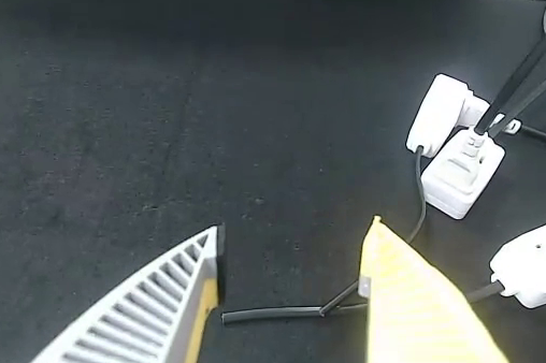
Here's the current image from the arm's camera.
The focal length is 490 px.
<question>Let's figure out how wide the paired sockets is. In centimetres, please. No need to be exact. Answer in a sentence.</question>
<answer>That'd be about 3cm.</answer>
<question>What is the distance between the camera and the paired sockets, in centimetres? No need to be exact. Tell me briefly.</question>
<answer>About 25cm.</answer>
